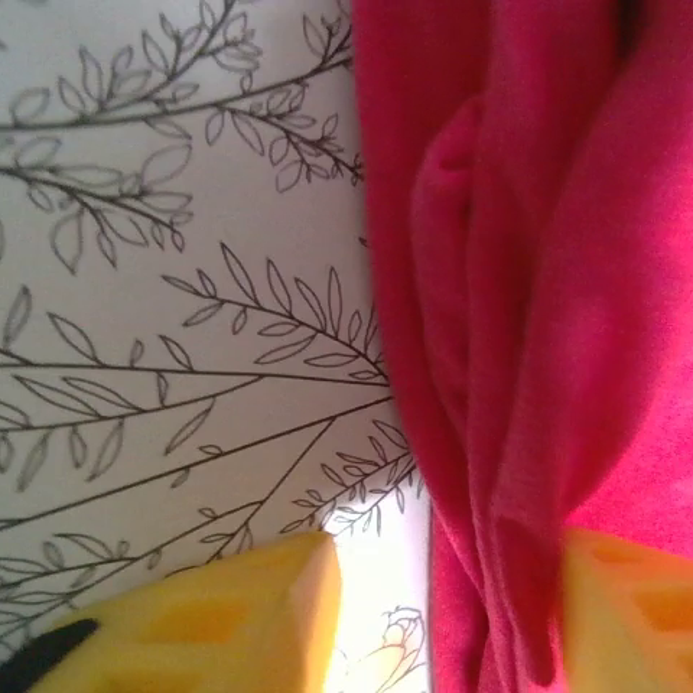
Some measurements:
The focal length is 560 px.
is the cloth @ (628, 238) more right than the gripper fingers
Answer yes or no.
Yes
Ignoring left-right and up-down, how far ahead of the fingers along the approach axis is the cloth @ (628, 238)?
Close to 0.9 cm.
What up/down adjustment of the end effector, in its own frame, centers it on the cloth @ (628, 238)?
The cloth @ (628, 238) is 5.1 cm up.
